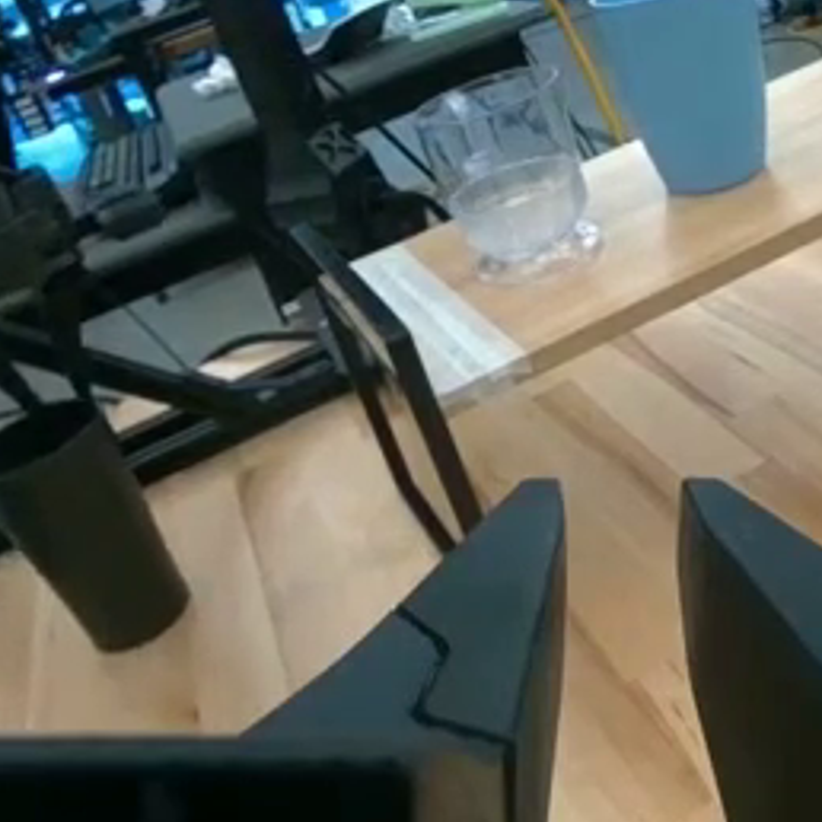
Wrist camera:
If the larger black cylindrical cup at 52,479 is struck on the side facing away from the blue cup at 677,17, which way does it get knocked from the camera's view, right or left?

right

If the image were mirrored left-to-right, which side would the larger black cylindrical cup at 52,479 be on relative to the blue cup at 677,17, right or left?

right

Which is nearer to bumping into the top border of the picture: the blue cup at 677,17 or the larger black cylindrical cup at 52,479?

the blue cup

